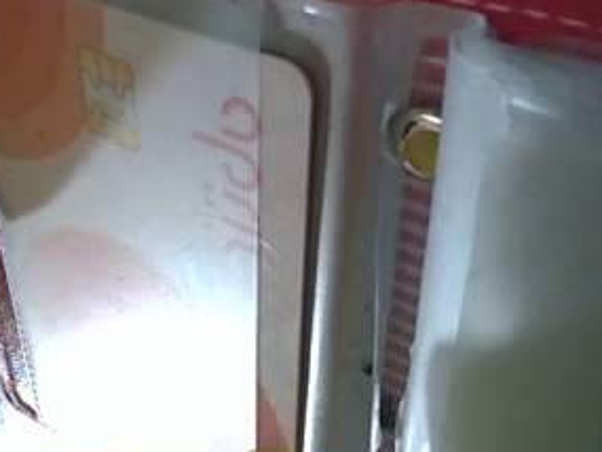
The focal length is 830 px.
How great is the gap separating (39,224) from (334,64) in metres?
0.063

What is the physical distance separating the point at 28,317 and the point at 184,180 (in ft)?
0.197

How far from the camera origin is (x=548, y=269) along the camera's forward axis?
0.069 m

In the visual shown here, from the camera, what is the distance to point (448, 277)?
0.249 ft

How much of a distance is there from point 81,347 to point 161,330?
0.025 meters

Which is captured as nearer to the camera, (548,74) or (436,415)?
(548,74)

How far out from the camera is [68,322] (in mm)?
129

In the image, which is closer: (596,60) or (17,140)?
(596,60)

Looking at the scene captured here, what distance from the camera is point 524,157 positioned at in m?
0.065

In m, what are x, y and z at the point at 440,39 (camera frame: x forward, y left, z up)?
(0.069, -0.011, 0.015)

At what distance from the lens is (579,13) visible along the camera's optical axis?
6.3cm

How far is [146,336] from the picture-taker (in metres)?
0.116

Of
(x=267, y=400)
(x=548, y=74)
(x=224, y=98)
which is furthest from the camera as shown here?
(x=267, y=400)

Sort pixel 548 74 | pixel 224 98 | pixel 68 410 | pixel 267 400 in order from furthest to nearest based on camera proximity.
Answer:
pixel 68 410
pixel 267 400
pixel 224 98
pixel 548 74

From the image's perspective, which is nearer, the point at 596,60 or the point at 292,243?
the point at 596,60

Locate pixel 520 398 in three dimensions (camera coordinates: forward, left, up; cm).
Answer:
(7.7, -1.9, -1.5)

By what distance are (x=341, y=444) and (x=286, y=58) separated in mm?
48

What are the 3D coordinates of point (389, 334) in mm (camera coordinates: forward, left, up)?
(88, -9, -11)

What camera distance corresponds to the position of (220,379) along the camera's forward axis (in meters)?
0.109

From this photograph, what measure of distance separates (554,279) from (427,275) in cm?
1.3

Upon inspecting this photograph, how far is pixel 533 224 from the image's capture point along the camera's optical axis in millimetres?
67

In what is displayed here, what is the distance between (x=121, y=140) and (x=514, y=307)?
0.049m

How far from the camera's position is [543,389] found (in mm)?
75
